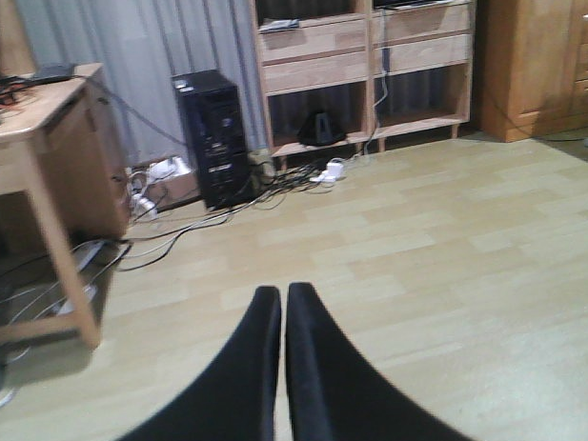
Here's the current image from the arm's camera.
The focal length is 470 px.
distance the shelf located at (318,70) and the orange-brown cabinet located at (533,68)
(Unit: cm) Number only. 112.9
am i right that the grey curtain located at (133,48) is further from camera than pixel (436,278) yes
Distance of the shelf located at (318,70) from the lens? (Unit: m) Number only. 2.433
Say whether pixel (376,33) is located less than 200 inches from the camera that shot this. yes
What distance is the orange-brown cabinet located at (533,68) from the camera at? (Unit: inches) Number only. 98.4
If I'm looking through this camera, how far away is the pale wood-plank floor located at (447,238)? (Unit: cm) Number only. 187.5
